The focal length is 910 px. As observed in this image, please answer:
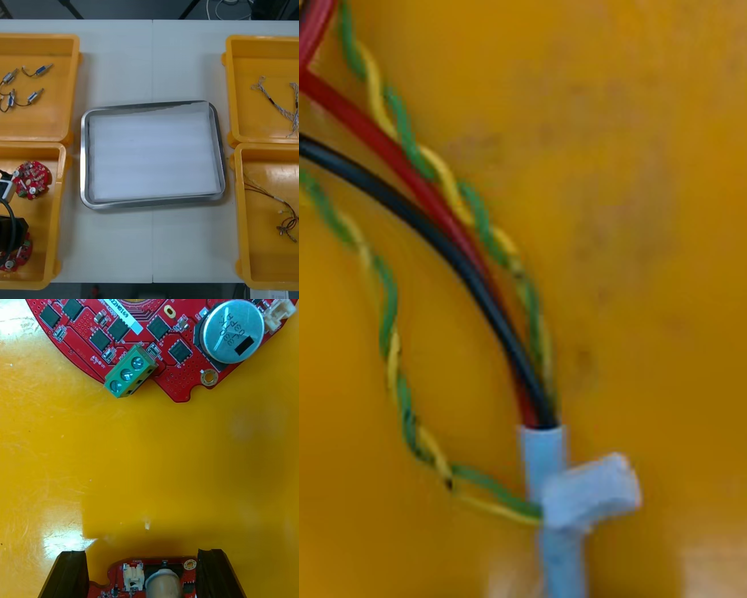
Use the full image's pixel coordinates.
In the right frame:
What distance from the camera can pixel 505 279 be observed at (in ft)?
0.282

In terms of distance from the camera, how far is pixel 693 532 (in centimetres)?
9.7

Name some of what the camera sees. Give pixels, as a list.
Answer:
- cable [560, 502]

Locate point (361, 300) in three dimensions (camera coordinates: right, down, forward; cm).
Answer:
(-1.5, 0.0, 8.7)

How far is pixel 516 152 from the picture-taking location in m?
0.082

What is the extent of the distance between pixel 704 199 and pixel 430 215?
0.025 m

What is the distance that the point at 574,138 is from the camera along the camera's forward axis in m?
0.081

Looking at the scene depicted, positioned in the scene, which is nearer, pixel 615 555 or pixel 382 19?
pixel 382 19

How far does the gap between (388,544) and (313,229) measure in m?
0.035

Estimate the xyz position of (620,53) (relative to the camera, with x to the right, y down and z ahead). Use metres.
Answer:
(0.009, -0.022, 0.078)

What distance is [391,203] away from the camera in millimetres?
82

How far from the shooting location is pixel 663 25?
77mm

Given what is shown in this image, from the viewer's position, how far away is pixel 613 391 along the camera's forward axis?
0.297 ft

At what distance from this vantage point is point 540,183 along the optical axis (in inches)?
3.25

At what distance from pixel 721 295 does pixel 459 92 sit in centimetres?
3.1

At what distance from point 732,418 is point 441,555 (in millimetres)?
33
